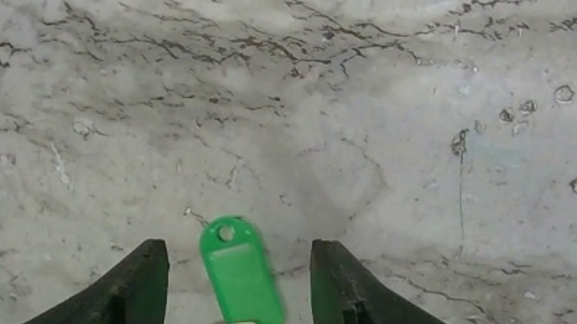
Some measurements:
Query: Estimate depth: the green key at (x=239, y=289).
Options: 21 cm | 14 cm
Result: 21 cm
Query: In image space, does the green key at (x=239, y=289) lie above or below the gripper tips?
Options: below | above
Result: below
